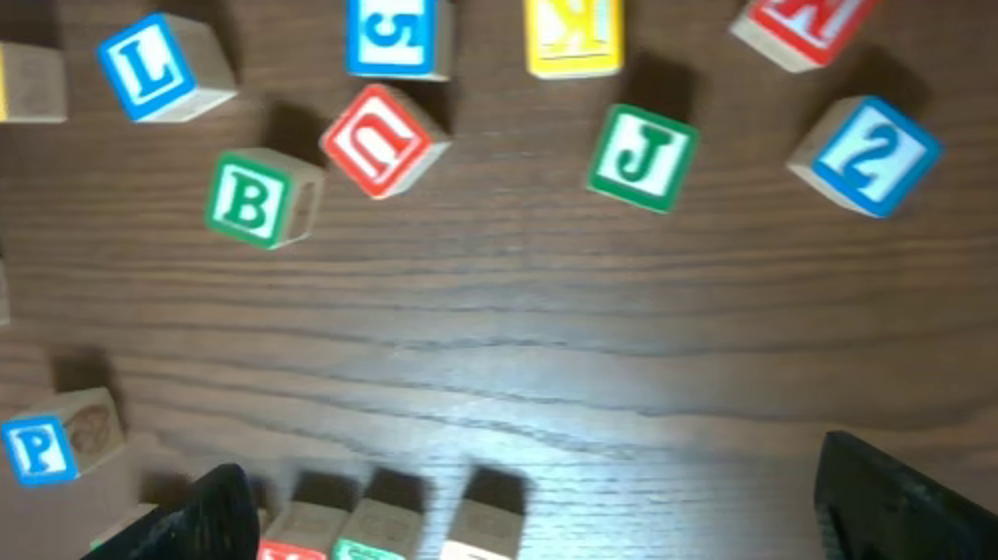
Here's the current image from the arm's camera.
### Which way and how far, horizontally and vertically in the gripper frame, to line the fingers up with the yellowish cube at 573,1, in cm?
Shift 1.8 cm right and 6.2 cm up.

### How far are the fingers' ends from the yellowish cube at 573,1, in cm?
The gap is 16.8 cm.

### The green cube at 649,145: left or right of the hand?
Right, I think.

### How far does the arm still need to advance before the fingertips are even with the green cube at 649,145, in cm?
14.2 cm in the pointing direction.

